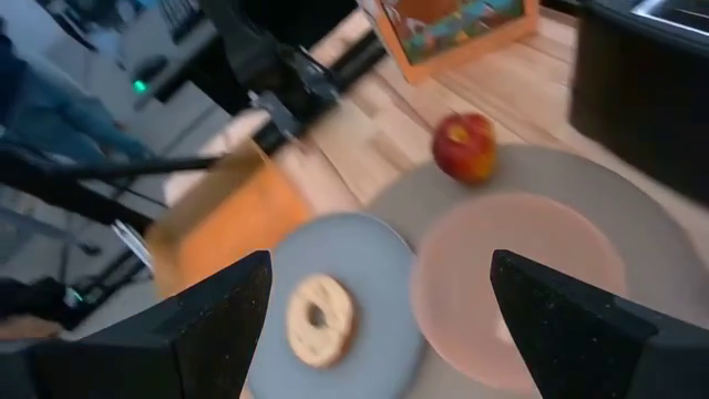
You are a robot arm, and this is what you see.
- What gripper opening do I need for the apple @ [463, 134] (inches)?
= 2.6
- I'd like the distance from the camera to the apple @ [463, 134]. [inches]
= 15.2
